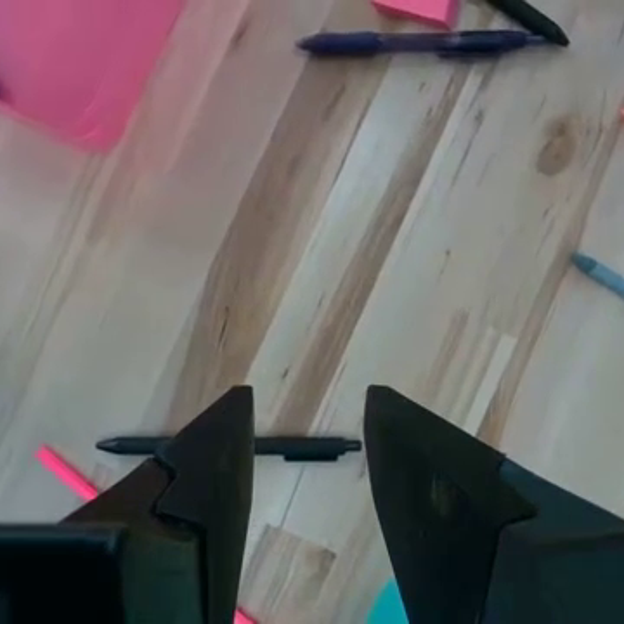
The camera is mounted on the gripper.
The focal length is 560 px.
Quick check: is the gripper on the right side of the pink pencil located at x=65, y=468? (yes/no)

yes

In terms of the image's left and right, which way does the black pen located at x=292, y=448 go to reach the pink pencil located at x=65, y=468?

left

